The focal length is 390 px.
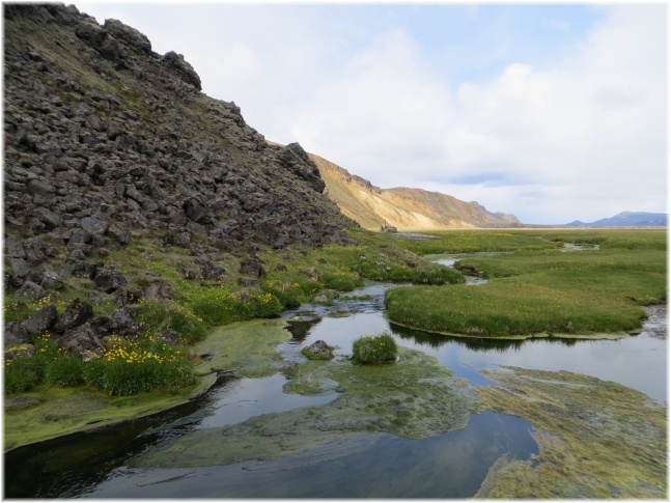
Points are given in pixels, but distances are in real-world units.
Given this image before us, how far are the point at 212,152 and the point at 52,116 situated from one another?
2601 cm

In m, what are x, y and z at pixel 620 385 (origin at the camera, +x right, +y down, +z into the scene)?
(14.31, 6.71, 19.72)

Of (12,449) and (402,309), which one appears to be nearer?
(12,449)

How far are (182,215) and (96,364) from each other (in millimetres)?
27557

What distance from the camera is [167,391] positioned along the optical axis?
707 inches

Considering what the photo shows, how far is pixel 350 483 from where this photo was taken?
12109 millimetres

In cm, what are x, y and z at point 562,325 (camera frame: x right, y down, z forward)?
(1696, 550, 2934)

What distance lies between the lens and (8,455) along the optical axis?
12.8 metres

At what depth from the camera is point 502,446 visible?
14.2m

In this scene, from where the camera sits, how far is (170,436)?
14.6 m

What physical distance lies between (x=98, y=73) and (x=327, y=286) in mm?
47966

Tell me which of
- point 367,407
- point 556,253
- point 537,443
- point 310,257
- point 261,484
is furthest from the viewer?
point 556,253

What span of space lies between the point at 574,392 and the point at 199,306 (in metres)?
23.5

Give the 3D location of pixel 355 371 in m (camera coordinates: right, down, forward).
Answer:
(1.07, 6.54, 21.36)

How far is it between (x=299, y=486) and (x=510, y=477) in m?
6.58

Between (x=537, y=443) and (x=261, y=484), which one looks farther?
(x=537, y=443)

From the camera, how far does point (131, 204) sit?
125 feet

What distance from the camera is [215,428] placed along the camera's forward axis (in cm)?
1522

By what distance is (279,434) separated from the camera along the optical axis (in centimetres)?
1498

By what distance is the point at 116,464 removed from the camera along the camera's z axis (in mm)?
12703

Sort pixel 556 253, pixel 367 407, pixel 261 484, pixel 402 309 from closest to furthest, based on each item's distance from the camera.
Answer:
pixel 261 484 → pixel 367 407 → pixel 402 309 → pixel 556 253

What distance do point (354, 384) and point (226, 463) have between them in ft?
26.4

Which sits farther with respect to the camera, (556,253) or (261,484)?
(556,253)
